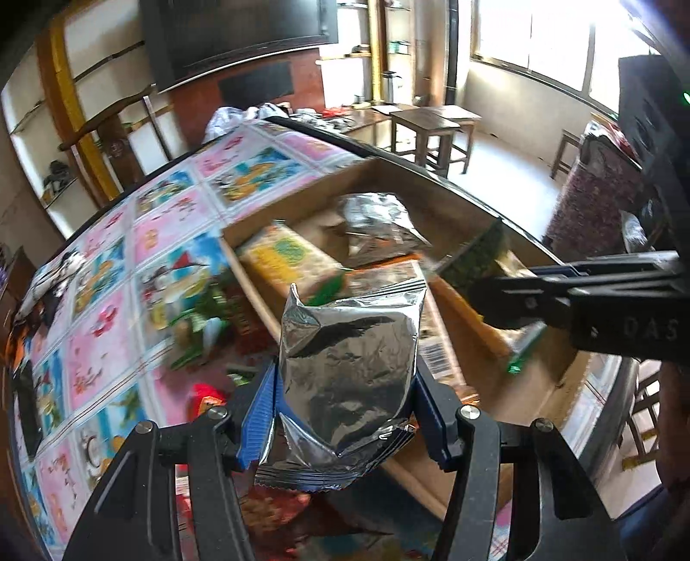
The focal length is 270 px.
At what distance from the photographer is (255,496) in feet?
0.37

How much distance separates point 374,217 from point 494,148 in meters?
2.68

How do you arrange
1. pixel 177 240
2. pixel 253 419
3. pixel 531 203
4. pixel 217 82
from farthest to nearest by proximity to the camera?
pixel 531 203 > pixel 217 82 > pixel 177 240 > pixel 253 419

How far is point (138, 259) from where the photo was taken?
0.28 m

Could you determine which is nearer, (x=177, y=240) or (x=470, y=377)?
(x=470, y=377)

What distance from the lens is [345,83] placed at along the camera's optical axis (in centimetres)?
168.7

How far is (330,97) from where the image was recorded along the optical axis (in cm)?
169.3

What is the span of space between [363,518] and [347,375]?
0.11 meters

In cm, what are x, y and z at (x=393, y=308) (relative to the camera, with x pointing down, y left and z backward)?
(0.8, -2.1, -11.2)

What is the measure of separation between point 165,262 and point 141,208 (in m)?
0.22

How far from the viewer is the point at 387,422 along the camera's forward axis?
3.60 inches

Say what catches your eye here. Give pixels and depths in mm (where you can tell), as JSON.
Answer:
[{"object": "silver foil snack bag", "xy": [345, 380], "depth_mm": 100}, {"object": "cardboard box", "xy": [457, 225], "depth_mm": 249}, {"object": "patterned tablecloth", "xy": [142, 259], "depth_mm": 278}, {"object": "green packet", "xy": [479, 255], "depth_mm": 126}, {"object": "chair", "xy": [117, 125]}]

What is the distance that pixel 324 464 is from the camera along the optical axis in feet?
0.28

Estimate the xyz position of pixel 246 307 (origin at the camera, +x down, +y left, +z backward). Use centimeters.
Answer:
(1.3, 7.7, -20.2)

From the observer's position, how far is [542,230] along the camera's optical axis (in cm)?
132.6

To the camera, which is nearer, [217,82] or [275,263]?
[275,263]

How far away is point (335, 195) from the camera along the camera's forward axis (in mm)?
285

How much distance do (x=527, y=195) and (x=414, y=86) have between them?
1491mm
